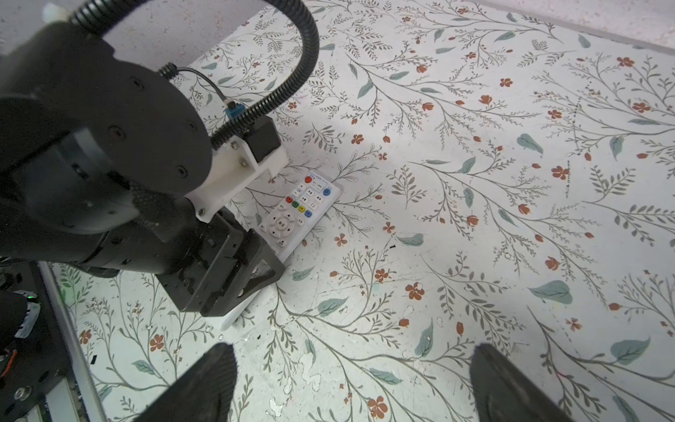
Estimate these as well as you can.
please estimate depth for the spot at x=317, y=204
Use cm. 31.4 cm
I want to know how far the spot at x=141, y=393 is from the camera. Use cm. 28.6 cm
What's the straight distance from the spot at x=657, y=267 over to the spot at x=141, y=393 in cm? 48.9 cm
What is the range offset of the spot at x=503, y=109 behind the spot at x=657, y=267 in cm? 10.8 cm
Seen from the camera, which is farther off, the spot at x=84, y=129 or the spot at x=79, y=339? the spot at x=79, y=339
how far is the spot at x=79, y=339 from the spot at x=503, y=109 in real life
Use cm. 55.6 cm
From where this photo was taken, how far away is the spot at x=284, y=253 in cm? 30.8 cm
